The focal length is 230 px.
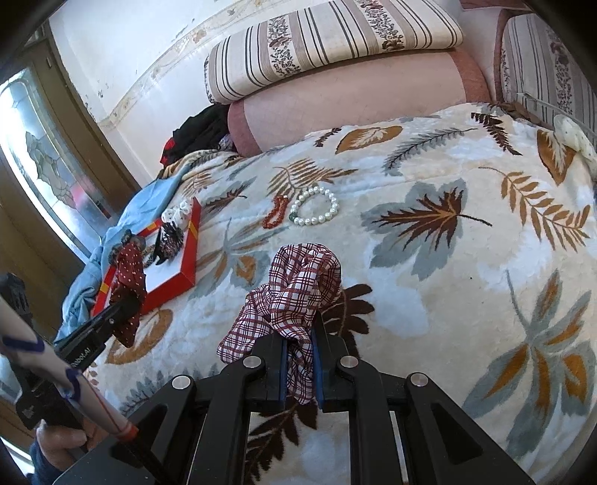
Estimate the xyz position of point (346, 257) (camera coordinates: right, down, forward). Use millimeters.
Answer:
(52, 0, 228)

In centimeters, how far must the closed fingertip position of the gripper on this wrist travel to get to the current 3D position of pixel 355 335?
6.5

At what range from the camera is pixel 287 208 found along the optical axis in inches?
13.11

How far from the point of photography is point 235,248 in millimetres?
317

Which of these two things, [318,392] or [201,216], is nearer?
[318,392]

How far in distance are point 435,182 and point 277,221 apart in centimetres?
22.5

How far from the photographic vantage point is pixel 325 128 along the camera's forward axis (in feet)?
1.784

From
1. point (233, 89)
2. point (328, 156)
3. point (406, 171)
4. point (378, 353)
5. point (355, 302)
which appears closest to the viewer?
point (378, 353)

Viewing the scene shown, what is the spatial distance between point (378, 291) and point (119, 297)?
0.797 ft

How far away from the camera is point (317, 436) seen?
4.85 inches

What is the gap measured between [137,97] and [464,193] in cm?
138.1

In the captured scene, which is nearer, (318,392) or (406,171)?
(318,392)

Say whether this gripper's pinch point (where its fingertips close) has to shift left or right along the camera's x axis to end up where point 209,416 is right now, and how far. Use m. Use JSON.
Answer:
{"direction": "left", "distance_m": 0.024}

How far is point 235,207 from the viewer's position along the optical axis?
0.385m

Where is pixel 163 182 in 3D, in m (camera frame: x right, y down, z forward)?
(-0.480, -0.276, 0.715)

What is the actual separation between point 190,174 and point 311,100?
0.435 metres

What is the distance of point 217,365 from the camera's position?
0.630 feet

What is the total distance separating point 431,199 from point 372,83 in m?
0.420

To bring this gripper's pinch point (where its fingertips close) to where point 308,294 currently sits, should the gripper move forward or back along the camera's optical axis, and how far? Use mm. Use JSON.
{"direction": "back", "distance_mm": 32}

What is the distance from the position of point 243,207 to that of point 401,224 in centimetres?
25.3

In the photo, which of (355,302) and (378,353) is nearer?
(378,353)

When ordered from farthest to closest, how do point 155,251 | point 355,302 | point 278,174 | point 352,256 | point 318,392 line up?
point 278,174
point 155,251
point 352,256
point 355,302
point 318,392

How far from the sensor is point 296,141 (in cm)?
58.9

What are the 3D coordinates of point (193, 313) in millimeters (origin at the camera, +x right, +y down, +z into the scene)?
(-123, 68, 255)

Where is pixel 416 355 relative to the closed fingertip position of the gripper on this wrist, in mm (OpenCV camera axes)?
(86, 33, 7)

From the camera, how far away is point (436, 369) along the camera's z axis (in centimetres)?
12.2

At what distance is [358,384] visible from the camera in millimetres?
61
